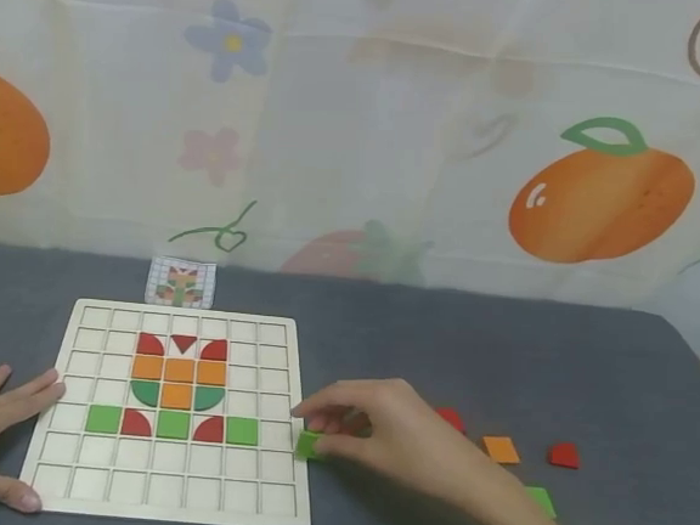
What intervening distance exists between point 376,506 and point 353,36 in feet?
1.354

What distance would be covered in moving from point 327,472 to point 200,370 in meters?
0.145

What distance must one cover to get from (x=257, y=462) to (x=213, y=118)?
32.4 cm

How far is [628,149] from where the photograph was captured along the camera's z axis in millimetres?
588

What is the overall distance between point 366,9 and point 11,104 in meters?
0.310

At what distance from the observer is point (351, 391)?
452mm

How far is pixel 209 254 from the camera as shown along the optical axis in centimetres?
62.5

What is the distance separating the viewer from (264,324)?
59.5 centimetres

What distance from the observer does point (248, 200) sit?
0.576 meters

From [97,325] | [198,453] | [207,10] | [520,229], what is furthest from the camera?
[520,229]

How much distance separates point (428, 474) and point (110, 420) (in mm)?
253

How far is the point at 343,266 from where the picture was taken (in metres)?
0.674

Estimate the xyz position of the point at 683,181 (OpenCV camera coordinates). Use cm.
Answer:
(29.7, -8.4, 61.8)

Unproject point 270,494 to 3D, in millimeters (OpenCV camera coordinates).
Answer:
(-63, 202, 468)

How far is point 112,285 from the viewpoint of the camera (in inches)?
22.84

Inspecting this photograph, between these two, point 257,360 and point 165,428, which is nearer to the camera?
point 165,428

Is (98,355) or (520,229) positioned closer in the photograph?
(98,355)

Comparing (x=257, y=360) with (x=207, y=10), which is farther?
(x=257, y=360)

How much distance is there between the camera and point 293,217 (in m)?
0.616

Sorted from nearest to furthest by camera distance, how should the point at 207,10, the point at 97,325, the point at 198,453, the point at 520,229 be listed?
1. the point at 207,10
2. the point at 198,453
3. the point at 97,325
4. the point at 520,229

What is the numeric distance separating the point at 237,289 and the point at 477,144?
0.931 feet

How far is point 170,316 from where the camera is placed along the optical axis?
1.866ft

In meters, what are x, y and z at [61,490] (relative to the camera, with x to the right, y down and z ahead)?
(-0.215, 0.193, 0.416)
